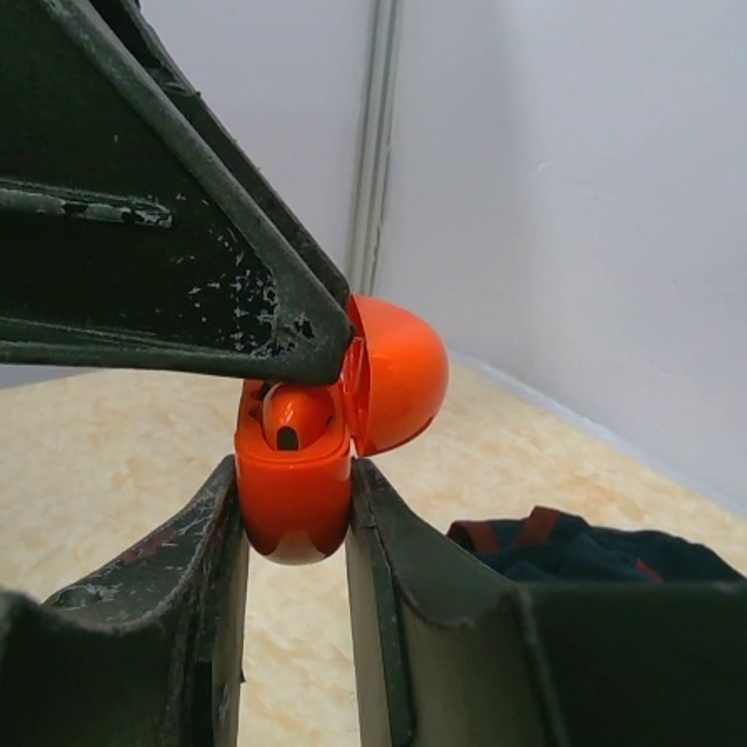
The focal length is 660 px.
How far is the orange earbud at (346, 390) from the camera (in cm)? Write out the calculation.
Physical size ≈ 4.8 cm
Edges: (246, 527), (406, 311)
Size in pixels = sqrt((406 - 246)^2 + (527 - 311)^2) = 269 px
Distance from the camera = focal length * physical size / size in pixels = 660 * 4.8 / 269 = 11.8 cm
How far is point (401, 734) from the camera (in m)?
0.073
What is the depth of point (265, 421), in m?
0.111
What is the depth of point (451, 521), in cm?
53.9
